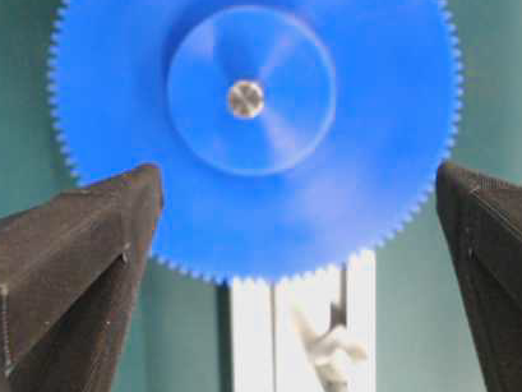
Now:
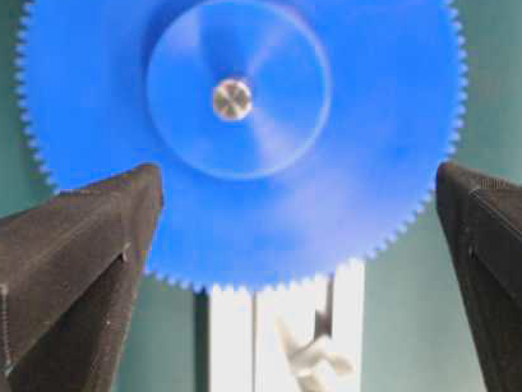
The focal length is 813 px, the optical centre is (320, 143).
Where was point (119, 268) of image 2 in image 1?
on the gripper
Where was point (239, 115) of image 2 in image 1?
[251, 113]
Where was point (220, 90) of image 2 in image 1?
[234, 90]
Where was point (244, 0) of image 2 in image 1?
[254, 10]
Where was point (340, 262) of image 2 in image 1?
[350, 252]
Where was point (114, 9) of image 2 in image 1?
[136, 22]
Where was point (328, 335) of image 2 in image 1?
[343, 324]
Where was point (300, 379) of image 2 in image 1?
[318, 368]
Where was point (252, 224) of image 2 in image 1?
[266, 217]
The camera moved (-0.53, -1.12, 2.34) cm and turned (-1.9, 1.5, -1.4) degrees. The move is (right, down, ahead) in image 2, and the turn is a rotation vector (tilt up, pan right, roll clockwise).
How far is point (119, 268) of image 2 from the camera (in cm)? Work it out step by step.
Match in image 1: it moves with the camera, so can't triangulate
Depth ≈ 14.4 cm
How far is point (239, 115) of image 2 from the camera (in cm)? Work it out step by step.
Match in image 1: (251, 113)
Lens distortion: small
Corrected for the turn = (251, 113) rotated by (1.9, -1.5, 1.4) degrees = (230, 84)
Disparity in y = 84 − 115 = -31 px
Pixels from centre = 84 − 143 = -59 px
Depth = (focal length × move down − pixels from centre × move ahead) ÷ disparity = (813 × (-1.12) − (-59) × 2.34) ÷ (-31) = (-910.56 − (-138.06)) ÷ (-31) = -772.5 ÷ (-31) = 24.9 cm
